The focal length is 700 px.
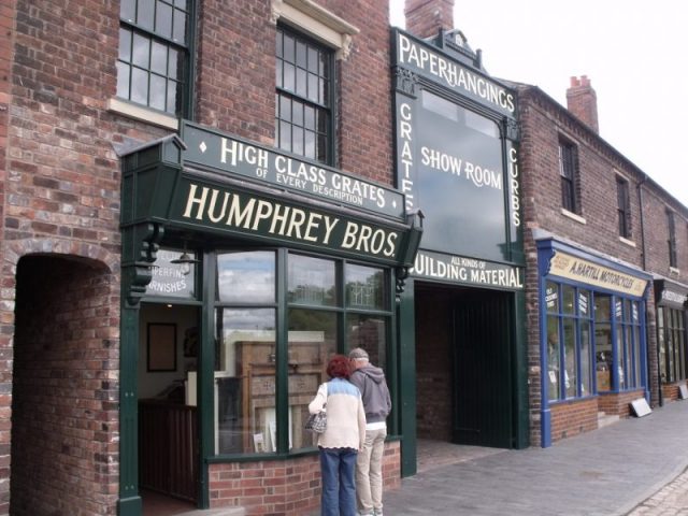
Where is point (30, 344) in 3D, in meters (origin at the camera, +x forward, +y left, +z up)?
(7.02, 3.13, -0.86)

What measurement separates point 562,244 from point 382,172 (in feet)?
15.3

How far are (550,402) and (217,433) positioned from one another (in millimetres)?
7173

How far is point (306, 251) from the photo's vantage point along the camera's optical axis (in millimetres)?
7859

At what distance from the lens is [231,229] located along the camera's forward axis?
6.95m

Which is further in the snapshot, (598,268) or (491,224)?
(598,268)

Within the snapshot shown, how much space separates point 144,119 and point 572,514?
5.81 m

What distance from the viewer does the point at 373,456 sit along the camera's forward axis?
7168 millimetres

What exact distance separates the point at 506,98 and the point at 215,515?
878 cm

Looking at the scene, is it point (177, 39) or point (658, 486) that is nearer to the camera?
point (177, 39)

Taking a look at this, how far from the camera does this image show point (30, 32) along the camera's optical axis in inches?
231

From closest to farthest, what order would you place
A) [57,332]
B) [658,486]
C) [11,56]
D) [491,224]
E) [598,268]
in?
[11,56]
[57,332]
[658,486]
[491,224]
[598,268]

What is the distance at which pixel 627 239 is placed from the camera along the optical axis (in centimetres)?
1723

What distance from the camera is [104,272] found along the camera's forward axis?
6.30 meters

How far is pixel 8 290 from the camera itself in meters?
5.56

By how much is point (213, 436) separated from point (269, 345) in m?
1.09

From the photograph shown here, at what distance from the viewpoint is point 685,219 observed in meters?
23.0

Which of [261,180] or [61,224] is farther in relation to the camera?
[261,180]

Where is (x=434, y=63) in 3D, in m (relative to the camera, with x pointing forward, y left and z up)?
(10.77, -1.39, 2.97)

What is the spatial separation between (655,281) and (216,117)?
15.0m

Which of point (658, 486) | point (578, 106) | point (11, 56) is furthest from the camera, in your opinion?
point (578, 106)

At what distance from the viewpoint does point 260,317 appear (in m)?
7.48

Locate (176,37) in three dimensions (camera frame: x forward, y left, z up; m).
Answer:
(7.20, 1.71, 2.26)
